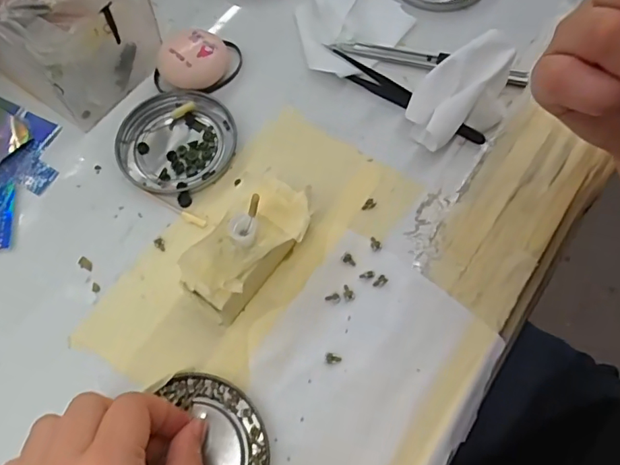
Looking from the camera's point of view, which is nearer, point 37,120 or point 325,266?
point 325,266

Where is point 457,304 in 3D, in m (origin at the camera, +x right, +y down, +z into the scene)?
(0.082, 0.040, 0.297)

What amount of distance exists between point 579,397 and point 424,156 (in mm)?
250

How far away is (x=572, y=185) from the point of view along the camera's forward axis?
0.324 meters

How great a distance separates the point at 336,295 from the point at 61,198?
0.622 ft

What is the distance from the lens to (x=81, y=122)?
0.349 meters

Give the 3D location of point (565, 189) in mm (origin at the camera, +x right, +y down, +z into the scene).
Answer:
(154, -26, 324)

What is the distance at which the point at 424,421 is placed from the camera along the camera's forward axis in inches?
10.86

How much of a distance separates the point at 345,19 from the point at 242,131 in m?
0.116

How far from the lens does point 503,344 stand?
0.291m

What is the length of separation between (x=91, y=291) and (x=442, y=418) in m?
0.210

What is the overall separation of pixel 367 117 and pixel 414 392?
0.582 feet

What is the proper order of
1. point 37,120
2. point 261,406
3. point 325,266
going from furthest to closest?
point 37,120, point 325,266, point 261,406

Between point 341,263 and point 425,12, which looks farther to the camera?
point 425,12

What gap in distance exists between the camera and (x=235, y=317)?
29.4 centimetres

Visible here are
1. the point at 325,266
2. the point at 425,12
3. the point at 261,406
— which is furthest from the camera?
the point at 425,12

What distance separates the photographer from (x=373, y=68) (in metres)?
0.361

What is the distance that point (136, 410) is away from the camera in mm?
224

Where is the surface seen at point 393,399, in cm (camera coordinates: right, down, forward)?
(4.3, 8.7, 27.7)

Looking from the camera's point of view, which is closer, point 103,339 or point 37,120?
point 103,339

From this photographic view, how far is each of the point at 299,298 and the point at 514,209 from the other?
0.464 feet

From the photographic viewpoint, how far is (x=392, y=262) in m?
0.306

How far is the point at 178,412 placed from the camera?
0.256 meters
